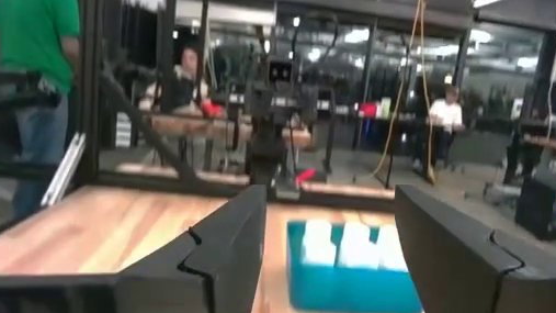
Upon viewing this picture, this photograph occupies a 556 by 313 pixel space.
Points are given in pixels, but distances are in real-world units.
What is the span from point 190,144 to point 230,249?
1.82 metres

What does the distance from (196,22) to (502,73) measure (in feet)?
12.23

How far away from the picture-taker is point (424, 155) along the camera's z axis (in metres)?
4.24

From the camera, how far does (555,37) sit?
415.7cm

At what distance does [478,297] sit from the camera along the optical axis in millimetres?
63

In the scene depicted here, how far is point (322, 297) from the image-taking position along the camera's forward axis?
420mm

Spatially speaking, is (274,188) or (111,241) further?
(274,188)

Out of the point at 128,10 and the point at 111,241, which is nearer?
the point at 111,241

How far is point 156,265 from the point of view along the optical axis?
0.06m

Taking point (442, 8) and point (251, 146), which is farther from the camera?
point (442, 8)

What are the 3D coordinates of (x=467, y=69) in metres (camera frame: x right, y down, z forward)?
(2.382, -1.088, 4.258)

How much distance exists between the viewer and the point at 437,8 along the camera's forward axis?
4.05 m

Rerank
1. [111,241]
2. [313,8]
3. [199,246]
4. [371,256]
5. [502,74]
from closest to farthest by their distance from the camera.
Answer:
[199,246], [371,256], [111,241], [313,8], [502,74]

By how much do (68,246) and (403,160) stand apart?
421.2 centimetres

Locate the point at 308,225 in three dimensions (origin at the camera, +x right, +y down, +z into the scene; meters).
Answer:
(0.044, 0.096, 0.500)

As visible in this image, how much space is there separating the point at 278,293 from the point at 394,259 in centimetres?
16.1

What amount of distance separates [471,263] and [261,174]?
2.346ft

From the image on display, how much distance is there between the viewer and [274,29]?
3.85 meters

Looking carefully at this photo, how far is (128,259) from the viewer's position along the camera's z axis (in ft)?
1.66

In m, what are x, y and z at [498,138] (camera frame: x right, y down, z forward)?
(2.792, -0.222, 4.294)

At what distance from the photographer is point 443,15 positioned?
406.6 centimetres

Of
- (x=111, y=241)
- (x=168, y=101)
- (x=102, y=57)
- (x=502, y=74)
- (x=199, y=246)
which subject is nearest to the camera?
(x=199, y=246)

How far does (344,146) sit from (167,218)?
377.6 centimetres
